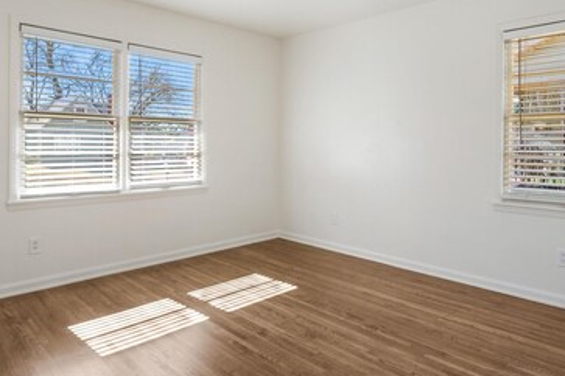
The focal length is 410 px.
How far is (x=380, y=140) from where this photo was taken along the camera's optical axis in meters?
4.35

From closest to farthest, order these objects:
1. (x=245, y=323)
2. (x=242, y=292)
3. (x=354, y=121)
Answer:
(x=245, y=323), (x=242, y=292), (x=354, y=121)

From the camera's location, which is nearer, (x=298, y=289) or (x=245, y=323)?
(x=245, y=323)

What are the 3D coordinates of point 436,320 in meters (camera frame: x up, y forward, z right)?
(-0.92, 3.04, 1.09)

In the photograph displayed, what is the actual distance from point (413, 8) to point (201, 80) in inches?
92.8

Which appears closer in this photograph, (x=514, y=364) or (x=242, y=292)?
(x=514, y=364)

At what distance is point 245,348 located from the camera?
259 cm

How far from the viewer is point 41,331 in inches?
109

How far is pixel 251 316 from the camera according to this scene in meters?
3.06

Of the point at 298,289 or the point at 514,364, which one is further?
the point at 298,289

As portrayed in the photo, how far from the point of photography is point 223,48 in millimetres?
4662

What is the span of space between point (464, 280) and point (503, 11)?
7.83ft

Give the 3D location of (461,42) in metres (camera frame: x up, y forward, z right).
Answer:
(1.35, 3.67, 1.64)

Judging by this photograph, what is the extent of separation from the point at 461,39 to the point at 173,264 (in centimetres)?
353

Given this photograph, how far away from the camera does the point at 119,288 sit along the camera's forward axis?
11.7 ft

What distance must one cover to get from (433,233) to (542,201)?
3.24ft

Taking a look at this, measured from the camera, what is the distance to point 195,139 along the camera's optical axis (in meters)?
4.58

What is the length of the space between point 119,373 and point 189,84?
119 inches

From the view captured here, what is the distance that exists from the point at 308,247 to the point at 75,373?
122 inches

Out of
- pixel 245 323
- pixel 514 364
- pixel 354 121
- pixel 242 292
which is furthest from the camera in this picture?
pixel 354 121

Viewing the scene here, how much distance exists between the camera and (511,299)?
3.47 meters

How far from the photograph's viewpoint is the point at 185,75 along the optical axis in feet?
14.4

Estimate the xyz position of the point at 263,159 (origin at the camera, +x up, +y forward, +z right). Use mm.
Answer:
(397, 5276, -245)
